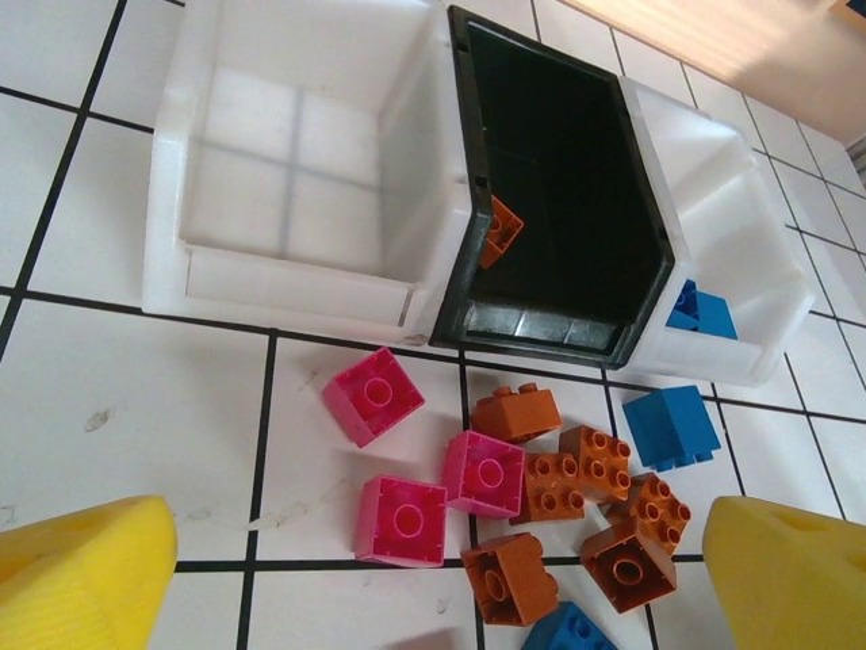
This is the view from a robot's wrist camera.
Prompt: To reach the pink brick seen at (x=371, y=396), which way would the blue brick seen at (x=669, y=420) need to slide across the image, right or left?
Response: left

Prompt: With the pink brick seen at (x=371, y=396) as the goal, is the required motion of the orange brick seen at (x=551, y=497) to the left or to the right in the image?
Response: left

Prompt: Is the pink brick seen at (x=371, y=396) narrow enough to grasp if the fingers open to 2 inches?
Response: yes

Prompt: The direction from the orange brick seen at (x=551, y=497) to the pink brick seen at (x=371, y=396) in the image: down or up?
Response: up

